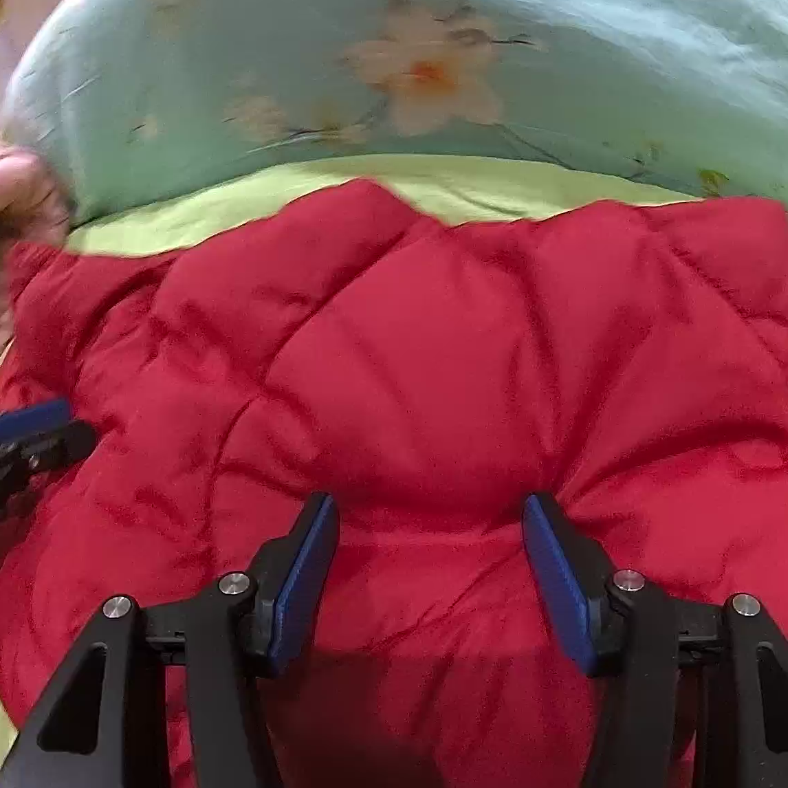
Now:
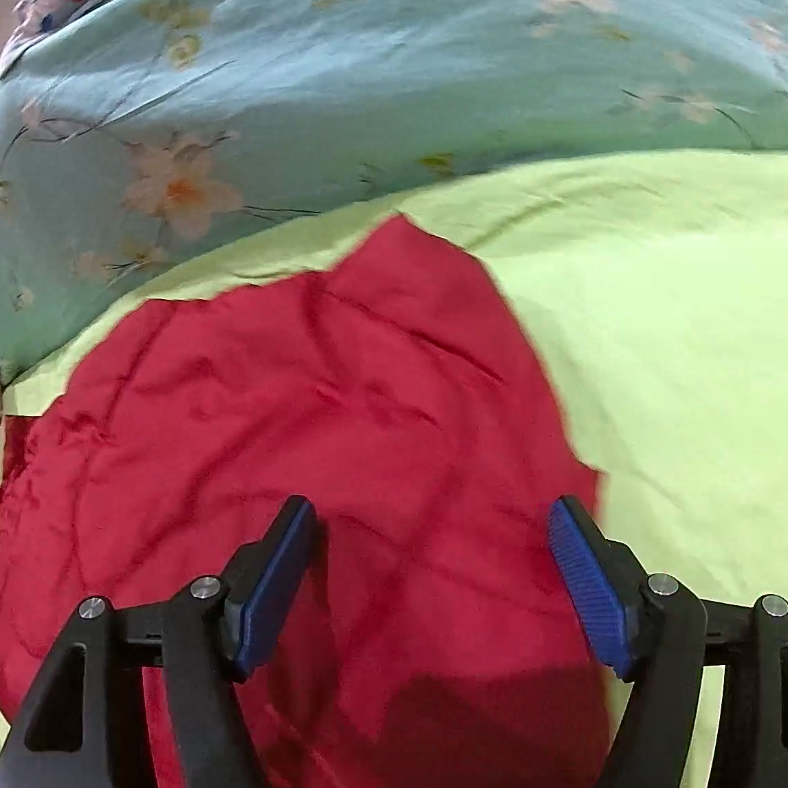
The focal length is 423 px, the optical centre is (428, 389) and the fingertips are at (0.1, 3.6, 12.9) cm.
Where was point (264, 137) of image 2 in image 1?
[567, 64]
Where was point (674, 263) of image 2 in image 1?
out of view
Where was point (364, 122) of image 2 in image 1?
[675, 107]
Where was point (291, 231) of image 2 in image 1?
[535, 173]
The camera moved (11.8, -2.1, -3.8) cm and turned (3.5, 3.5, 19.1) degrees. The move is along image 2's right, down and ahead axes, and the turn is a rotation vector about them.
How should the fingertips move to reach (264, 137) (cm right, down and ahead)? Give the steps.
Same point in image 1: (567, 64)
Lens distortion: too large to triangulate
Depth ≈ 23.7 cm
Right of the camera ≈ -11.3 cm
Down from the camera ≈ -17.4 cm
From the fingertips = (right, down, depth) - fingertips = (-11.3, -17.4, 23.7) - (0.1, 3.6, 12.9) = (-11.4, -21.0, 10.8) cm
Between the fingers? no
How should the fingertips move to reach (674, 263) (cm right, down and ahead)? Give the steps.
Same point in image 1: out of view, so can't triangulate
Depth ≈ 21.4 cm
Right of the camera ≈ 14.8 cm
Down from the camera ≈ -7.6 cm
From the fingertips = (right, down, depth) - fingertips = (14.8, -7.6, 21.4) - (0.1, 3.6, 12.9) = (14.7, -11.2, 8.5) cm
Between the fingers? no
